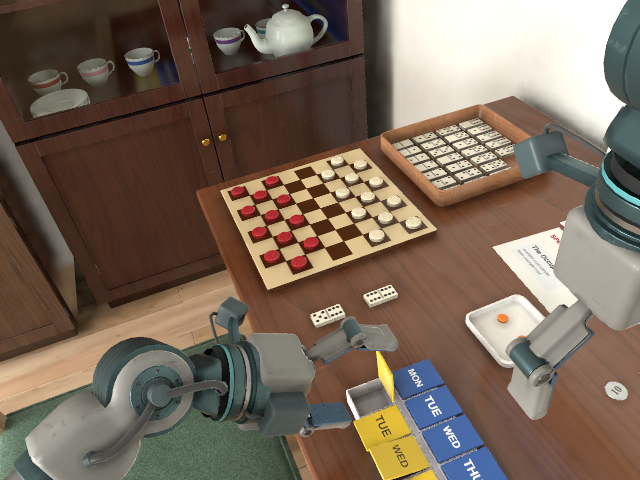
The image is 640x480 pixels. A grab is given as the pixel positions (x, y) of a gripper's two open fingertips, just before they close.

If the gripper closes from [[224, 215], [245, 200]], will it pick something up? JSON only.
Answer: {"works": false, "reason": "misses"}

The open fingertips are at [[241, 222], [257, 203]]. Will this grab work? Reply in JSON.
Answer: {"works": true}

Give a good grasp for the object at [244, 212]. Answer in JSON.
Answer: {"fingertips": [[238, 220], [258, 205]]}

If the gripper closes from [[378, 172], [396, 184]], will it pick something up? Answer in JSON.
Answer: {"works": false, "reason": "misses"}

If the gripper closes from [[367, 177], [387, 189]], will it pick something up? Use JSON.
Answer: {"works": true}

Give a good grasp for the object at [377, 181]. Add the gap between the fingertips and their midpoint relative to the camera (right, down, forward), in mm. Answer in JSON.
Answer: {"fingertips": [[365, 177], [388, 189]], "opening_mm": 56, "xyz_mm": [99, -99, 942]}

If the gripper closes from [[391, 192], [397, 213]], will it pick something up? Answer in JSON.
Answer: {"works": true}

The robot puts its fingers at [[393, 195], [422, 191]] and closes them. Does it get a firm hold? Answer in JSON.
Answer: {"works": false, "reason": "misses"}

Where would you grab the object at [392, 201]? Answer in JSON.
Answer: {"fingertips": [[374, 207], [412, 198]]}

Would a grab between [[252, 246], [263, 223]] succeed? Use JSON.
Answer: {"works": true}

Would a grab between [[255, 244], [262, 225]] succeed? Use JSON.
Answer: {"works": true}

